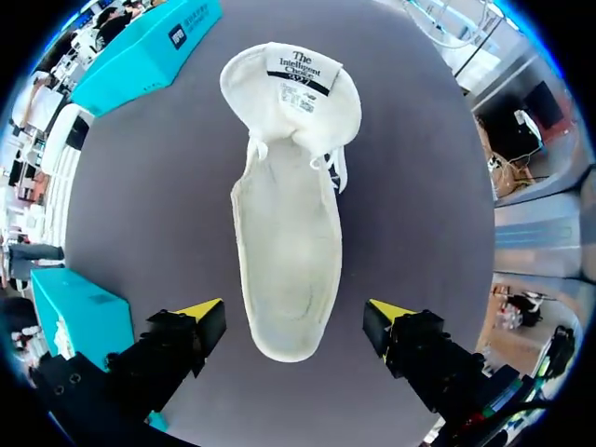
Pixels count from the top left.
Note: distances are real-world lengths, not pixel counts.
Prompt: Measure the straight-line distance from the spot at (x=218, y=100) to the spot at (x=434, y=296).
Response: 44 cm

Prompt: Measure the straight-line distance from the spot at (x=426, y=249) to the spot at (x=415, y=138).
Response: 17 cm

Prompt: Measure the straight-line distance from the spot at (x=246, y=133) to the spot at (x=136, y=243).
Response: 23 cm

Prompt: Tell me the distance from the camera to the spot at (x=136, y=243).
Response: 23 cm

